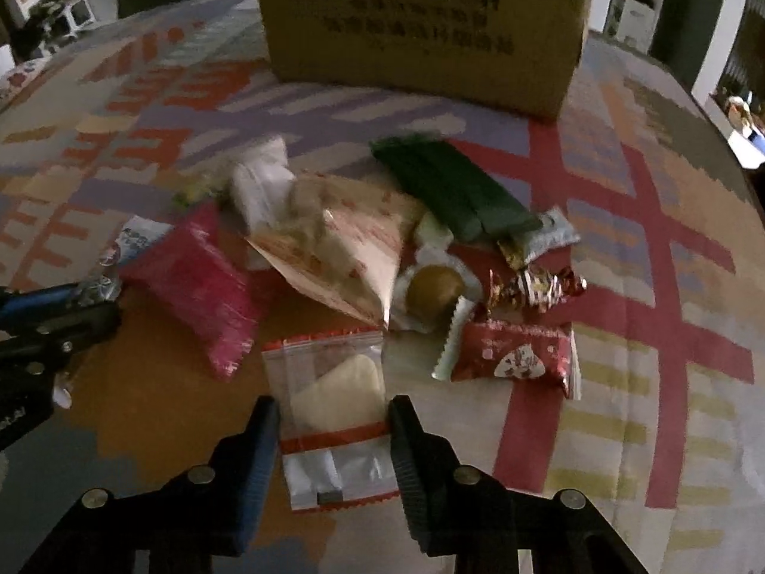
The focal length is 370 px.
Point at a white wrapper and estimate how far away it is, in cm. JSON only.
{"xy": [262, 182], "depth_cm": 17.4}
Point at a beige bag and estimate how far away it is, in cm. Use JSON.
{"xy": [346, 259], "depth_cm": 13.7}
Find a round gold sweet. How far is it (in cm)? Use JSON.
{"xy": [439, 286], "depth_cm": 15.0}
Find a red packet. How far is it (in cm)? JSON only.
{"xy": [512, 358], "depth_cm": 12.8}
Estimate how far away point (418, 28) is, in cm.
18.8
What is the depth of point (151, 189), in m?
0.218
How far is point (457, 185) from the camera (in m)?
0.172
